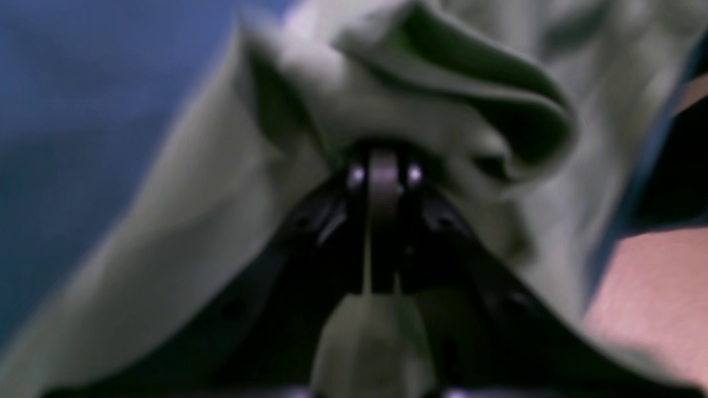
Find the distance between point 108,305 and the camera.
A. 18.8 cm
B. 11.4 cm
B
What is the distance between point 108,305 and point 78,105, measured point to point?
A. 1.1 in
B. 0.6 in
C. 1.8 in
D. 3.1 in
D
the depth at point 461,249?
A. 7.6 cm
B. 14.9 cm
A
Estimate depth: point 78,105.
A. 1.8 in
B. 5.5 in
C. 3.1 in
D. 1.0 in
B
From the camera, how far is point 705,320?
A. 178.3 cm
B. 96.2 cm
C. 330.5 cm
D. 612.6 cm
B
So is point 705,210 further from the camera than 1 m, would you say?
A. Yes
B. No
B
